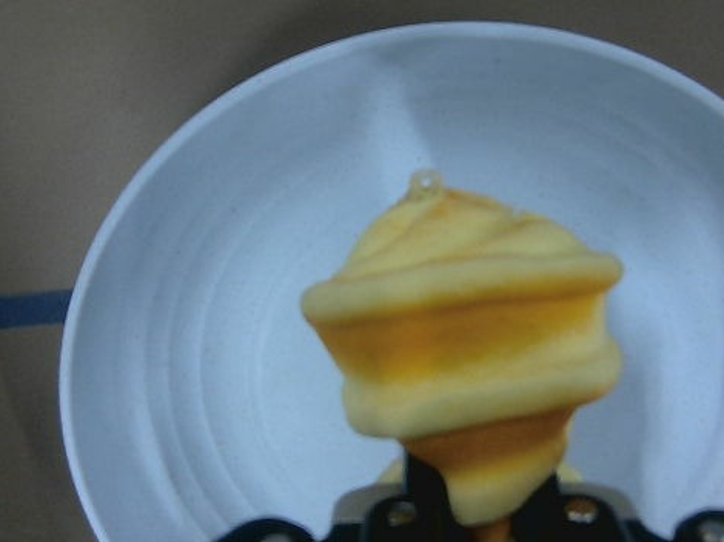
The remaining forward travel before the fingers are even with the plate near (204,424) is 3.6 centimetres.
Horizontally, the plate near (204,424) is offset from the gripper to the left.
